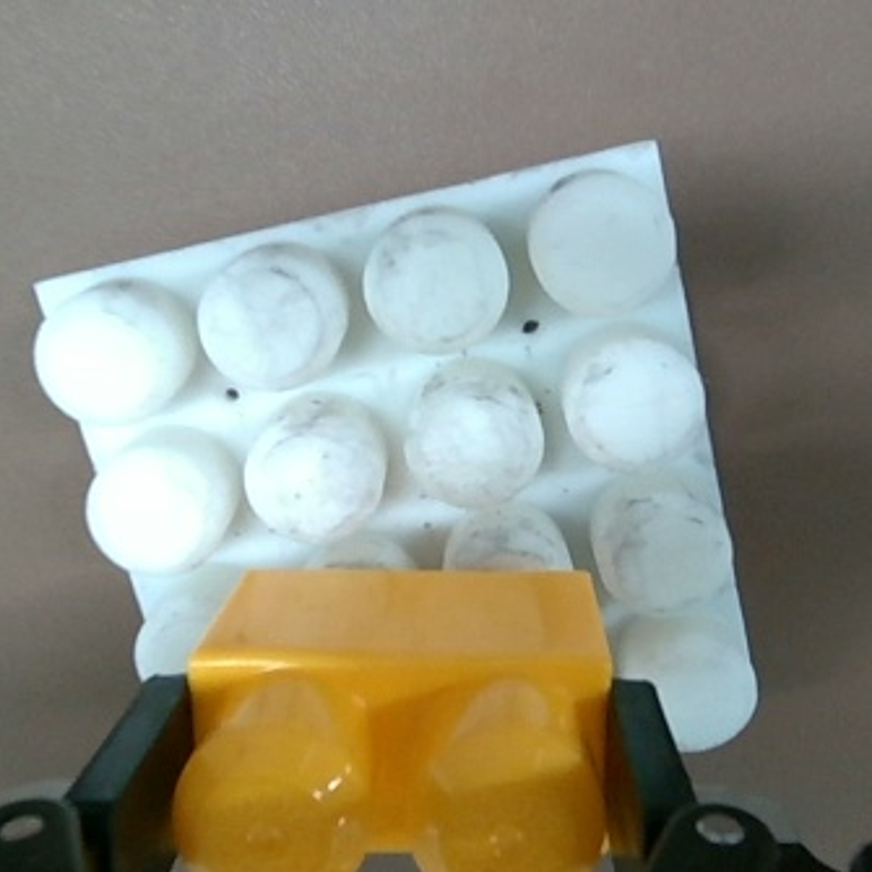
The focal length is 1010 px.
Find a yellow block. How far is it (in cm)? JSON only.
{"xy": [389, 711], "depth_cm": 14.4}
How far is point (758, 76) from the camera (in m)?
0.204
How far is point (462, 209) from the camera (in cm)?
20.5
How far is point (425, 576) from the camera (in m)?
0.174
